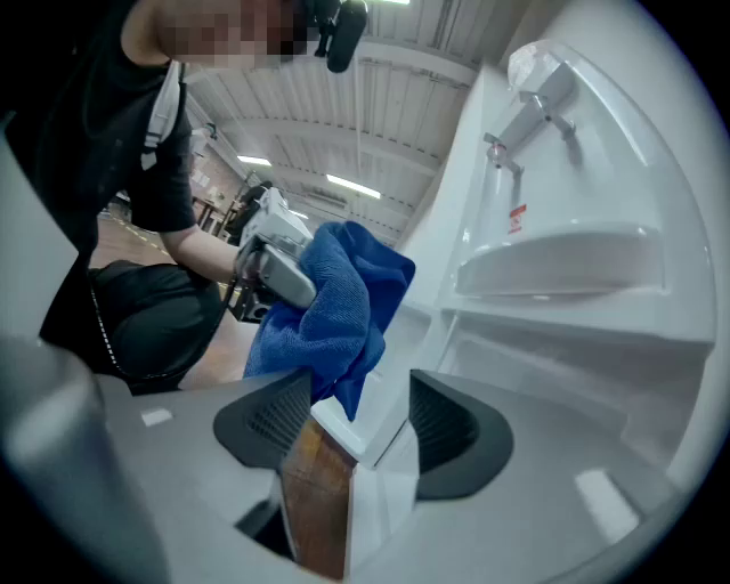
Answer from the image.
Input: I'd like the distance from the camera to the point at column 285, row 164.
Output: The picture puts the point at column 285, row 164 at a depth of 313 cm.
Input: what's the real distance the point at column 367, row 157 to the point at column 326, row 162
Output: The segment joining the point at column 367, row 157 and the point at column 326, row 162 has a length of 88 cm.
Input: Which of these is closer to the viewer: the point at column 277, row 147 or the point at column 285, row 178?
Output: The point at column 277, row 147 and the point at column 285, row 178 differ in depth, and the closer of them is the point at column 277, row 147.
Input: What distance is there between the point at column 452, row 356 and the point at column 285, row 178?
Output: The distance of the point at column 452, row 356 from the point at column 285, row 178 is about 476 cm.
